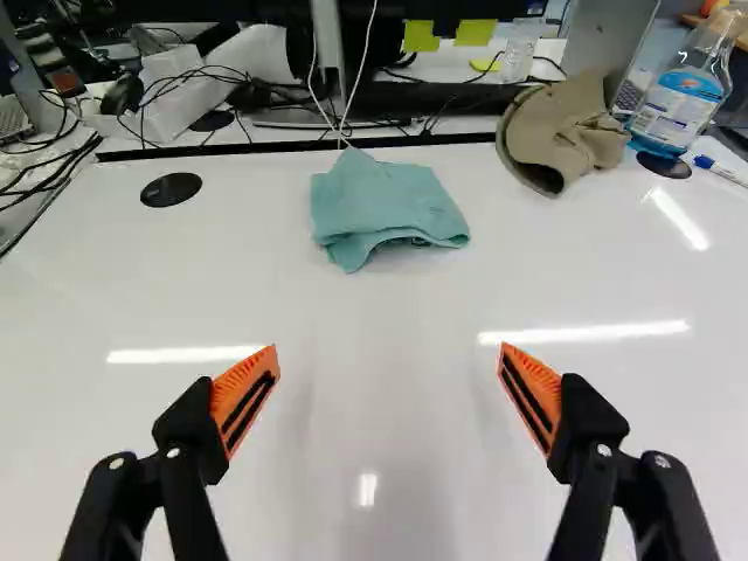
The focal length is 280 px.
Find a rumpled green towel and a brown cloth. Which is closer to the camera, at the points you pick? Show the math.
Rumpled green towel: at (383, 207), depth ≈ 33.8 cm
Brown cloth: at (561, 132), depth ≈ 47.2 cm
Compare the depths: 33.8 < 47.2
Closer to the camera: rumpled green towel
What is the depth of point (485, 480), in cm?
21.4
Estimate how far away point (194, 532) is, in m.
0.08
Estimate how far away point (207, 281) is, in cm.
32.6
